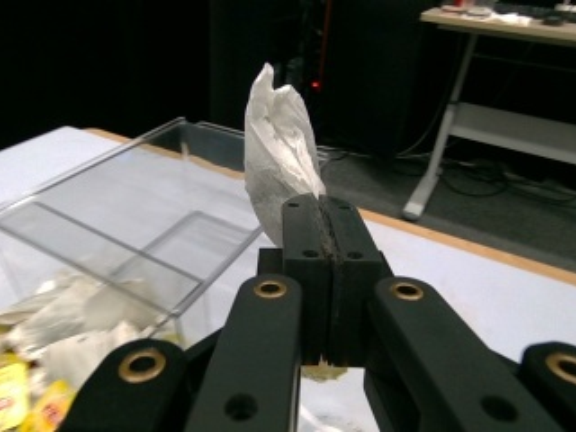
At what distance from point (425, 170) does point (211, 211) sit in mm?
1784

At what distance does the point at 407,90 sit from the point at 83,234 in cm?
149.5

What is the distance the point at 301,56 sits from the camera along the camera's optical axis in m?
1.92

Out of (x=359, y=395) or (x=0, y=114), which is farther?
(x=0, y=114)

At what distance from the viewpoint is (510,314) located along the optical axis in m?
0.34

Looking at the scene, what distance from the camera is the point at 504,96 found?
1.69 metres

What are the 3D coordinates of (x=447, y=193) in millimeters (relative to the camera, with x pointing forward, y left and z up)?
(1832, -745, 105)

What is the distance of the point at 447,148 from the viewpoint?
211.6cm

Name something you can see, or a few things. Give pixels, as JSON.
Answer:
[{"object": "tea bag", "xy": [279, 162]}]

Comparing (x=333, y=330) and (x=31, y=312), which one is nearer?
(x=333, y=330)

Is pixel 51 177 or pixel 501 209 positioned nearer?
pixel 51 177

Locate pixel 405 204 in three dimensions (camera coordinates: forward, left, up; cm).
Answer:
(173.5, -52.2, 5.2)

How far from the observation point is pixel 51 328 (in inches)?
8.90

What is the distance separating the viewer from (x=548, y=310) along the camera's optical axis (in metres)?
0.34

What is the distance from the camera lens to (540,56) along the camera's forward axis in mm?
1566

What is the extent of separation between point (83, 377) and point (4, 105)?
1.10 m

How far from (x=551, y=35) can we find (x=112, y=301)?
138.4 cm

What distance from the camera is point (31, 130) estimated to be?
109.2 centimetres
